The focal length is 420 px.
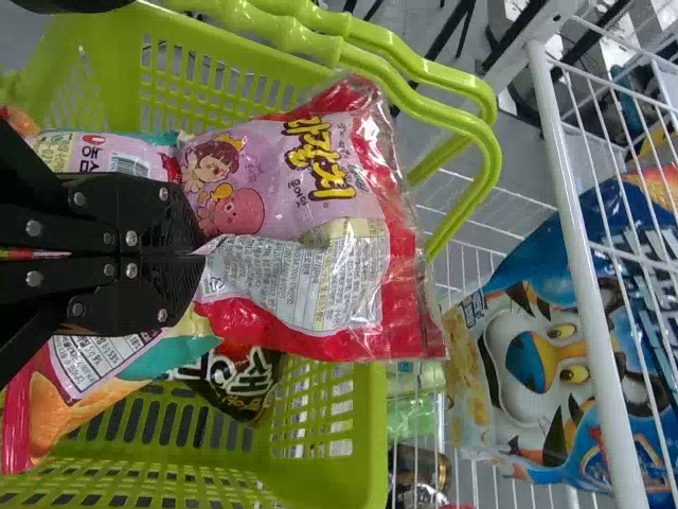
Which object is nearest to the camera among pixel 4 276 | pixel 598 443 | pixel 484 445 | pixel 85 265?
pixel 4 276

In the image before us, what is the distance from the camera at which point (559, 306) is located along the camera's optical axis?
1.236 feet

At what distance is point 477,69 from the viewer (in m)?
2.004

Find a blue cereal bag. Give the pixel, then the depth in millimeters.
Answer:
(530,355), 382 millimeters

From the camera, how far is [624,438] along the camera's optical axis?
7.21 inches

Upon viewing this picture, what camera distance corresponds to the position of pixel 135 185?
5.12 inches

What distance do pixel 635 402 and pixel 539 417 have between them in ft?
0.253

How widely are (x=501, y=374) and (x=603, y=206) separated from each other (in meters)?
0.179

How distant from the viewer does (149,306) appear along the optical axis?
14.0cm

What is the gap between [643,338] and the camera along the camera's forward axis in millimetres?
321

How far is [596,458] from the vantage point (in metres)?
0.326

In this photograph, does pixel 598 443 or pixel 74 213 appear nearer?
pixel 74 213

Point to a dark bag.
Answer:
(243, 387)

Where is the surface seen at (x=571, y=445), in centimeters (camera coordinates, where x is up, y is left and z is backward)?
(-16.0, -18.8, -34.1)

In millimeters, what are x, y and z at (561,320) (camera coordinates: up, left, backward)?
(-62, -196, -372)

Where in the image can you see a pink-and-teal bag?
(116, 155)

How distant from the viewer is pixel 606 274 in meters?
0.354

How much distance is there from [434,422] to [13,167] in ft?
2.284

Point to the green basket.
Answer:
(371,435)

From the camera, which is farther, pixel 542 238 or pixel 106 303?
pixel 542 238

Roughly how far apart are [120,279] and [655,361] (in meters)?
0.363
